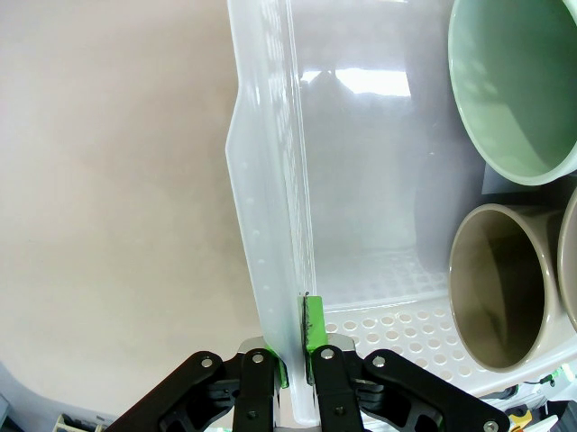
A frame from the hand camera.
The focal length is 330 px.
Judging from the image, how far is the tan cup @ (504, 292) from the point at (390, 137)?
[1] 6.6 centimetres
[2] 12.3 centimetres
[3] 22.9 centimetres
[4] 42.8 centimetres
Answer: [2] 12.3 centimetres
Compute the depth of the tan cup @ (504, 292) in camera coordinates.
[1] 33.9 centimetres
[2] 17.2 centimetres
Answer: [2] 17.2 centimetres
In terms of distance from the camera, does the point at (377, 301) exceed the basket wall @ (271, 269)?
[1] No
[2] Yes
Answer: [2] Yes
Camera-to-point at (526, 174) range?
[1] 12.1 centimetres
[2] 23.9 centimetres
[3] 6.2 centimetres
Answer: [1] 12.1 centimetres
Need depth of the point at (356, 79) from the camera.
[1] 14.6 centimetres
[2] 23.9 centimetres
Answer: [1] 14.6 centimetres
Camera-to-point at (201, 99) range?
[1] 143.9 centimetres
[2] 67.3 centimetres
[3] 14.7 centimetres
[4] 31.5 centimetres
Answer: [3] 14.7 centimetres
